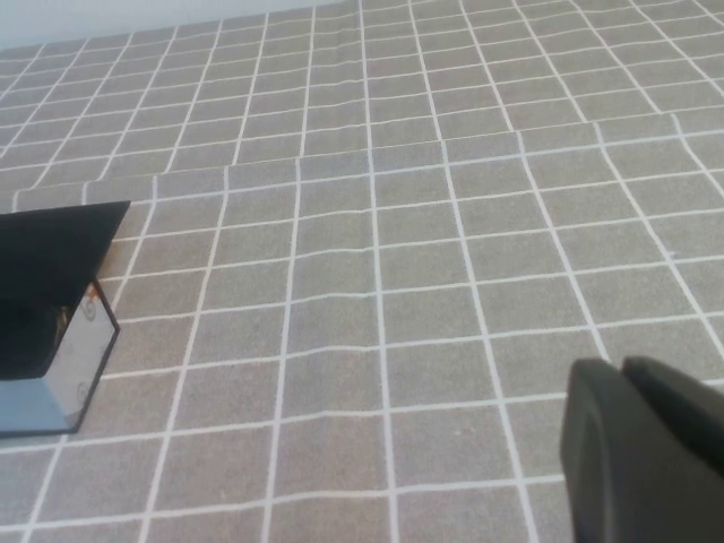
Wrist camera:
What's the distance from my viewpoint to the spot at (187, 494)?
27.4 cm
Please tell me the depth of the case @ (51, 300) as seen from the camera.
32.2 cm
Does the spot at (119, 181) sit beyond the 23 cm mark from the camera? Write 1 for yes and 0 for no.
1
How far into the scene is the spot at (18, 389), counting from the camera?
29.8 cm
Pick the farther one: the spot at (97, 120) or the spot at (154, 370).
the spot at (97, 120)
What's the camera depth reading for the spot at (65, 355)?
30.6 cm
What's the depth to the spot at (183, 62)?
64.1 cm
